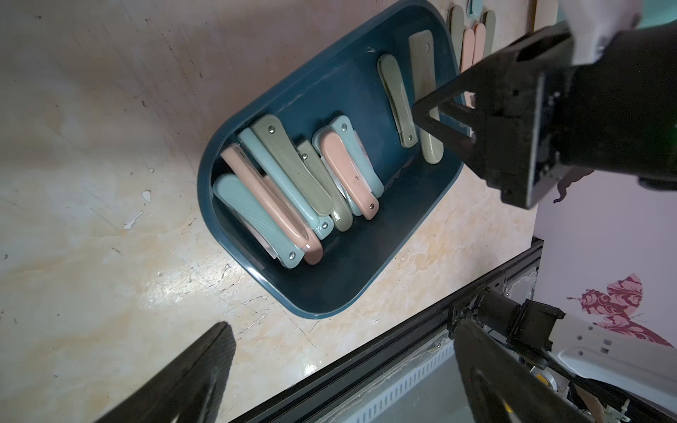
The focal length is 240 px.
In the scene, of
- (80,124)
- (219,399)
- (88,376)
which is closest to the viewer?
(219,399)

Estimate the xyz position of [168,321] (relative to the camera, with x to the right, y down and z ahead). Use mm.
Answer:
(-136, 86, 188)

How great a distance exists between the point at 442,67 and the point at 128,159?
26.3 cm

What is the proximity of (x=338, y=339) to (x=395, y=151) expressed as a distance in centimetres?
22.6

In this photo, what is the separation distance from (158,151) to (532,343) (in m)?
0.530

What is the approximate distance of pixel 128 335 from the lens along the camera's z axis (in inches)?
6.88

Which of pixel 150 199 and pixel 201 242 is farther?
pixel 201 242

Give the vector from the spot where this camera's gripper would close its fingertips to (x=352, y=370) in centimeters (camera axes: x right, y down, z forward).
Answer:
(1.6, 15.6, 22.0)

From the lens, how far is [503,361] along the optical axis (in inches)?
2.74

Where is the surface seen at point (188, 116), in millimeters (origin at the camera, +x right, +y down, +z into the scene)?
(-109, -60, 169)

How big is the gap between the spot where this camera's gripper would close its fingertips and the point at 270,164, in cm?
12.6

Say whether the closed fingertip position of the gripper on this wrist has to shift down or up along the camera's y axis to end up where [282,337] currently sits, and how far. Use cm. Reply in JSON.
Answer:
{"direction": "down", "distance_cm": 8.0}

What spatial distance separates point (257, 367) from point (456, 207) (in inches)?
13.46

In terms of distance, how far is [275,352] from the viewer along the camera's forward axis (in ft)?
0.812

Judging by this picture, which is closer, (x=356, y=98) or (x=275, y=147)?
(x=275, y=147)

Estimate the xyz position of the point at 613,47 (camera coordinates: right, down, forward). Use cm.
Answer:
(11.0, -5.9, 9.5)

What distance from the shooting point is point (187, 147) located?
0.566 ft

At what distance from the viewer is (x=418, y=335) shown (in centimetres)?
38.8

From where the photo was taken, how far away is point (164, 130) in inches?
6.43

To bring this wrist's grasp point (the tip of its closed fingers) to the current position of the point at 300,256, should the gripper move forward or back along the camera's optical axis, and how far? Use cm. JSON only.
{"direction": "forward", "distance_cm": 11.9}

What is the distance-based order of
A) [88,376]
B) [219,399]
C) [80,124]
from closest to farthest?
1. [219,399]
2. [80,124]
3. [88,376]

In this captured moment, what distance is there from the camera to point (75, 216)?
14.8 centimetres

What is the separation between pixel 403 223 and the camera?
9.28 inches

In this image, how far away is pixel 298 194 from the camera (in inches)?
7.63

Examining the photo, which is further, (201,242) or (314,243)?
(314,243)

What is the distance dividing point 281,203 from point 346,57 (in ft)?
0.471

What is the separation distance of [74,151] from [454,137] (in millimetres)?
243
